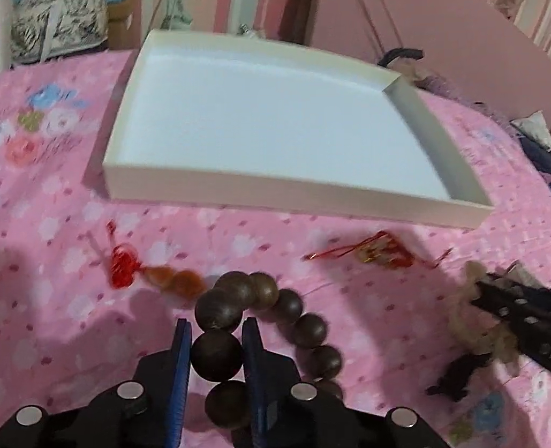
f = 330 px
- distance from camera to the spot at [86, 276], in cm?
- about 16.1 cm
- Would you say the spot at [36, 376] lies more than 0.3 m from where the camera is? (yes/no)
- no
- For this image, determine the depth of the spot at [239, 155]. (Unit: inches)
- about 10.0 in
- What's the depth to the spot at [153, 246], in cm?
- about 18.7 cm
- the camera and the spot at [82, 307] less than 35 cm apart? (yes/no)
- yes
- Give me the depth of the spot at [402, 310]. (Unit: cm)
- about 20.7 cm
